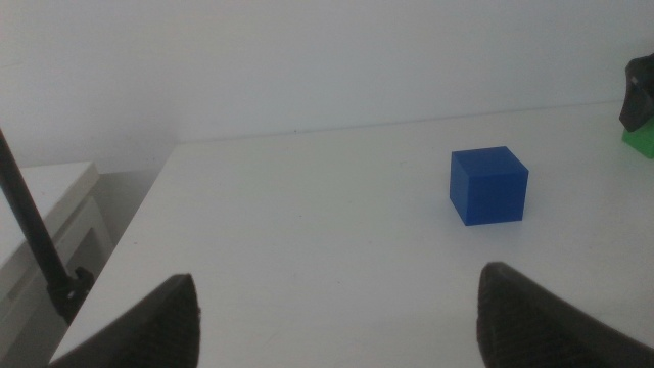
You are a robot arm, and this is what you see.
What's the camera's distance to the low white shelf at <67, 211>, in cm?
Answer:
54.7
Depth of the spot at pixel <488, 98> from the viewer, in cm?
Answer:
60.7
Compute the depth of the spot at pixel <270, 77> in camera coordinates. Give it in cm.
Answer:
59.1
